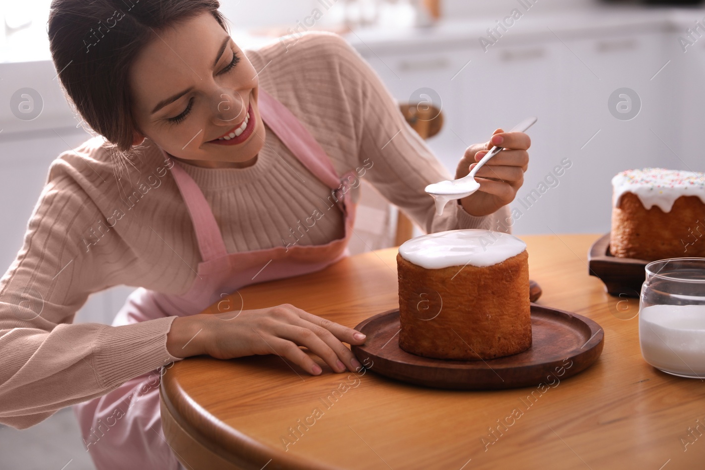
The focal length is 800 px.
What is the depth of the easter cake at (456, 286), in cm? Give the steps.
Endpoints: (398, 293), (529, 293)
Physical size ≈ 13.7 cm
Size in pixels = 529 - 398 = 131 px
Distance from the camera = focal length * physical size / size in pixels = 800 * 13.7 / 131 = 83.7 cm
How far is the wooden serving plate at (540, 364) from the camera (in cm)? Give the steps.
Endpoints: (353, 352), (603, 345)
Physical size ≈ 25.3 cm
Size in pixels = sqrt((603 - 353)^2 + (352 - 345)^2) = 250 px
Distance from the camera = focal length * physical size / size in pixels = 800 * 25.3 / 250 = 81.0 cm
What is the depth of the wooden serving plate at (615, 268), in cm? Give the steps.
Endpoints: (589, 250), (641, 288)
Physical size ≈ 8.5 cm
Size in pixels = sqrt((641 - 589)^2 + (288 - 250)^2) = 64 px
Distance from the camera = focal length * physical size / size in pixels = 800 * 8.5 / 64 = 106.2 cm
